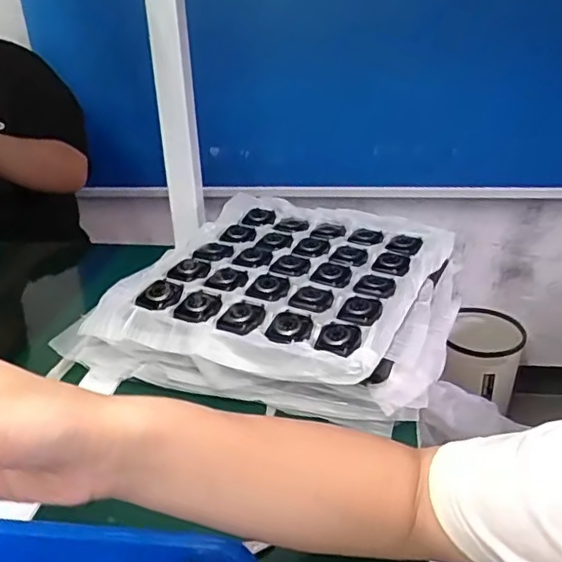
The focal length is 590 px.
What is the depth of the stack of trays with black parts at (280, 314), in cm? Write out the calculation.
Opposite edges: (51, 340), (426, 395)
Physical size ≈ 40.8 cm
Size in the image = √((426 - 51)² + (395 - 340)²) = 379 px
Distance = focal length × physical size / size in the image = 590 × 40.8 / 379 = 63.5 cm
